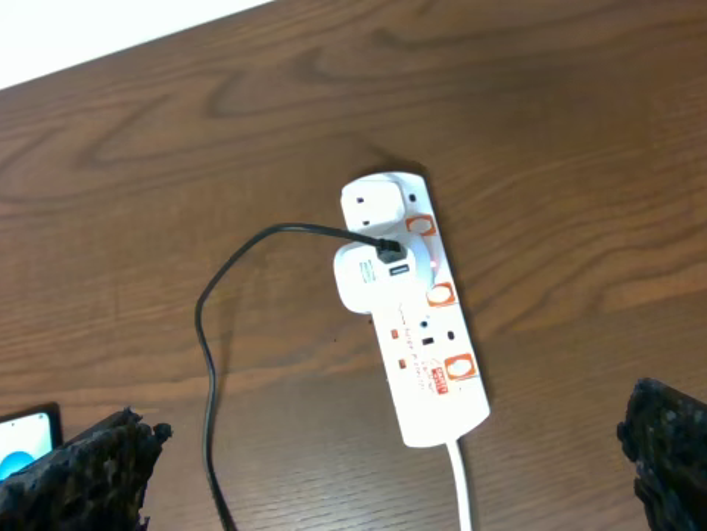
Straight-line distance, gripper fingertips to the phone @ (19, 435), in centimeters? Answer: 44.9 centimeters
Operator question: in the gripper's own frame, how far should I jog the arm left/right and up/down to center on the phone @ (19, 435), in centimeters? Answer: 30.2 centimeters to the left, then 23.4 centimeters down
